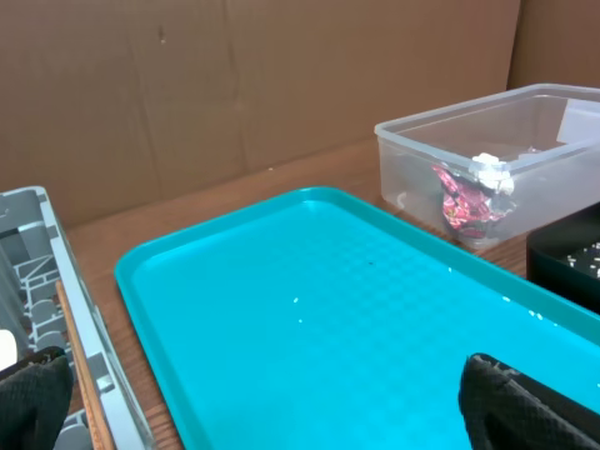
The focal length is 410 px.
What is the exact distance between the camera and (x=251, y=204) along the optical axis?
0.529 m

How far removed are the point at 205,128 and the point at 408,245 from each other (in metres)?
0.353

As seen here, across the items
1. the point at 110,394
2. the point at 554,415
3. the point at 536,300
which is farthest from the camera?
the point at 536,300

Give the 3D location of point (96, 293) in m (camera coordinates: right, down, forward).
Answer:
(-0.216, 0.072, 0.414)

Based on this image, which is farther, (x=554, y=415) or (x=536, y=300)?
(x=536, y=300)

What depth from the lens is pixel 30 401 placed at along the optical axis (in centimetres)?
7.5

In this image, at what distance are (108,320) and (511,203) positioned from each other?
40.8cm

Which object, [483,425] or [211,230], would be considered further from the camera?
[211,230]

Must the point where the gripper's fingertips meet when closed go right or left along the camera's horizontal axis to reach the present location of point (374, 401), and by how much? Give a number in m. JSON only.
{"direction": "right", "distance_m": 0.059}

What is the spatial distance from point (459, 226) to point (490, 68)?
0.638 metres

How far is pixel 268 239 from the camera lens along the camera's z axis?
1.576 ft

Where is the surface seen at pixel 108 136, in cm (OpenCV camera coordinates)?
(-26.6, -12.2, 54.1)

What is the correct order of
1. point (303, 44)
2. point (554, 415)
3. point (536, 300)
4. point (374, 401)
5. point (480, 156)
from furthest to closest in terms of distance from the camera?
point (303, 44), point (480, 156), point (536, 300), point (374, 401), point (554, 415)

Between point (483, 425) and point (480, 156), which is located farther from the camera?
point (480, 156)

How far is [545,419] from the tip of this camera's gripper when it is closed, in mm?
55

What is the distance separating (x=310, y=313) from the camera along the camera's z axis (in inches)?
14.33

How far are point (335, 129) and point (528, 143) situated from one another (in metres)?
0.309

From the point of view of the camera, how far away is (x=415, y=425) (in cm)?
26.6

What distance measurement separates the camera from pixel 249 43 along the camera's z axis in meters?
0.600

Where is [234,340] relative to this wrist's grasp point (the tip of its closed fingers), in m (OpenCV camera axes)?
(-0.047, 0.064, 0.244)

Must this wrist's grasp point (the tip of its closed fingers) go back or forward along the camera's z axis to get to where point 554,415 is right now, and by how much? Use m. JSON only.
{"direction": "back", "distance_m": 0.025}

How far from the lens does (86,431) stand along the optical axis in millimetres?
255

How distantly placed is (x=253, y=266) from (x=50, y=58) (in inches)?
14.06

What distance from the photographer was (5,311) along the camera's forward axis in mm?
316

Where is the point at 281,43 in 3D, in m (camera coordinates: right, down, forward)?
(-0.029, -0.282, 0.628)

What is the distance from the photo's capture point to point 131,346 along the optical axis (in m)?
0.344

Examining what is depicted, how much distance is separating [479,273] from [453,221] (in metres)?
0.076
